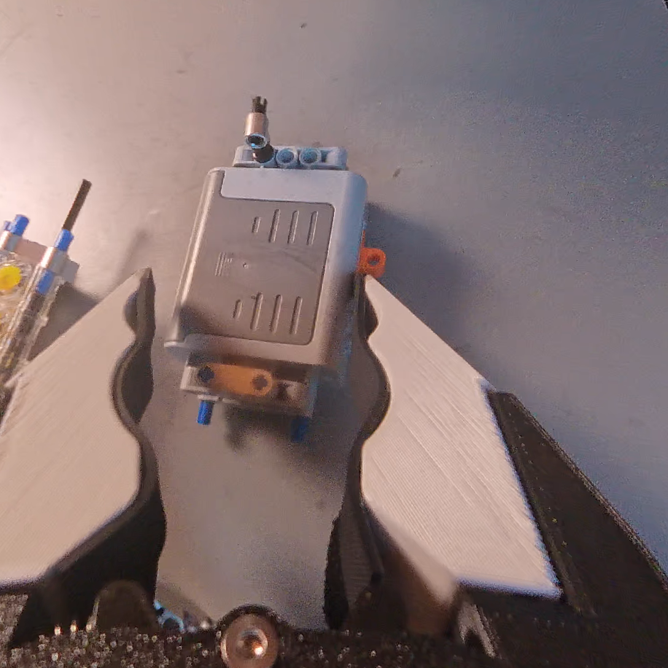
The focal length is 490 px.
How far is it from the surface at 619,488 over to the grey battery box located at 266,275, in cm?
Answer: Just about 11.8 centimetres.
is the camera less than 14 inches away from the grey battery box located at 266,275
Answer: yes
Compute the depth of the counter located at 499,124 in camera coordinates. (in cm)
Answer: It's about 19.7 centimetres away.
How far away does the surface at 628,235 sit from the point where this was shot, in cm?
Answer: Somewhere near 18.0 centimetres.
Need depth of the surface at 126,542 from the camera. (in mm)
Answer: I'd say 65 millimetres.
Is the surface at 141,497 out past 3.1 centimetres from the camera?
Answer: yes
